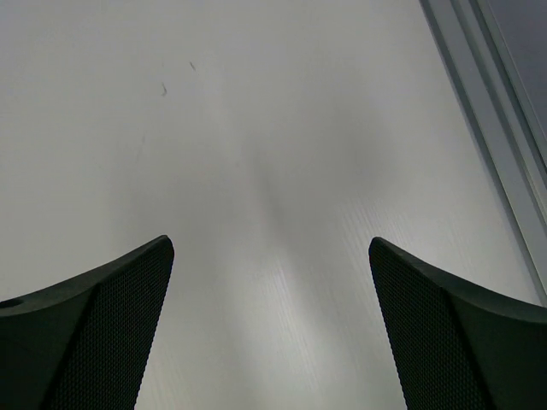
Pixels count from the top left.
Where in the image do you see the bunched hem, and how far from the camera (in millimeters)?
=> no bunched hem visible
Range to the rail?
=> roughly 341 mm
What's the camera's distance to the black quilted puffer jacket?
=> not in this picture
